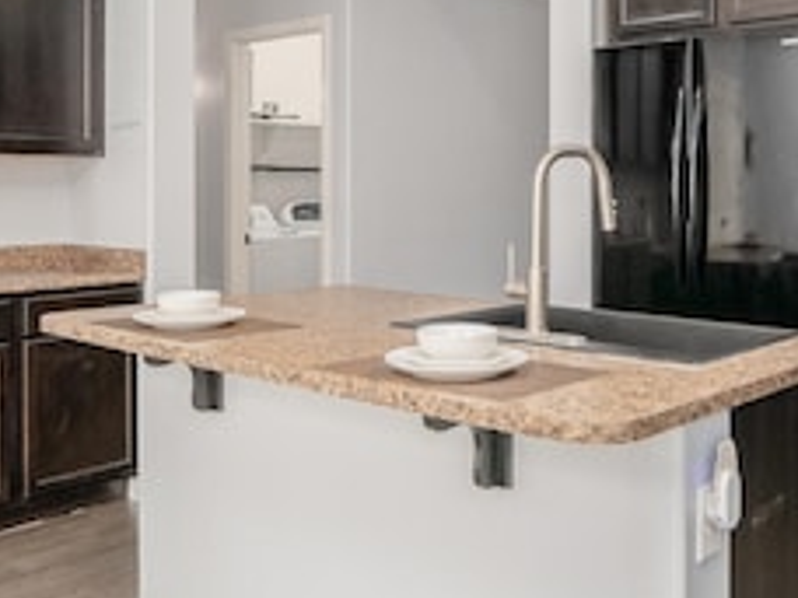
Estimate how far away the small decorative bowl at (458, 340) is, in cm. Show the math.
Edge pixels: (414, 340), (500, 340)
Physical size ≈ 14.4 cm
Apparent size = 500 − 414 = 86 px
Focal length ≈ 1050 px
Distance from the camera = focal length × physical size / apparent size = 1050 × 14.4 / 86 = 175.8 cm
